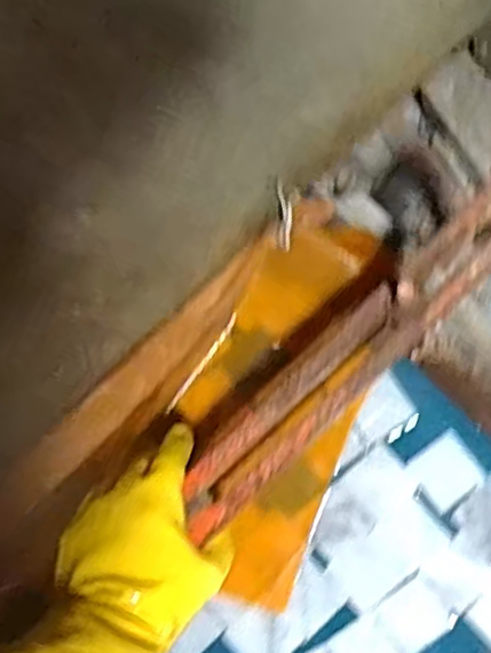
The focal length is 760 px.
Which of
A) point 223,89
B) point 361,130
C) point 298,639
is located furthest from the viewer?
point 298,639

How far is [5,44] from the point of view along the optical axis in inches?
9.78

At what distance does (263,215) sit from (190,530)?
21.7 centimetres

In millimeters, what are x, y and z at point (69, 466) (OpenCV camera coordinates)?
(-100, 82, 457)

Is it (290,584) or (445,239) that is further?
(290,584)

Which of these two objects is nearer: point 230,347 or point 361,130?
point 361,130

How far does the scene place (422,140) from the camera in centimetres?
88.1

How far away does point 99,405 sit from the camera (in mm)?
451

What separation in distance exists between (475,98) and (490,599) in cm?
49.3

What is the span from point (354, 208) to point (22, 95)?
1.309 feet

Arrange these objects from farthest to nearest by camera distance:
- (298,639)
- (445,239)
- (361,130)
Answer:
1. (298,639)
2. (445,239)
3. (361,130)

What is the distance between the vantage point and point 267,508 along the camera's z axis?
592 mm

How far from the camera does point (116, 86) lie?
29.2 cm

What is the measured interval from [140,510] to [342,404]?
147mm

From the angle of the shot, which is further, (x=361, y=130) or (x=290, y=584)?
(x=290, y=584)

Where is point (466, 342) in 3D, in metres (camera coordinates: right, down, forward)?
(0.175, 0.013, 0.583)

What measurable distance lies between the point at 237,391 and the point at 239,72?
331 millimetres

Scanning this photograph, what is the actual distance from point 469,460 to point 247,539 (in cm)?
18.3

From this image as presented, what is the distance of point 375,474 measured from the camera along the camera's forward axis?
1.900ft

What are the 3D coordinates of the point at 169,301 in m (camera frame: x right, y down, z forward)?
(-0.041, -0.014, 0.447)

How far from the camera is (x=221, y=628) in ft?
1.91

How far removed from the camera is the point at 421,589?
0.56 metres

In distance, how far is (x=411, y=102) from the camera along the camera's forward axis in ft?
2.86
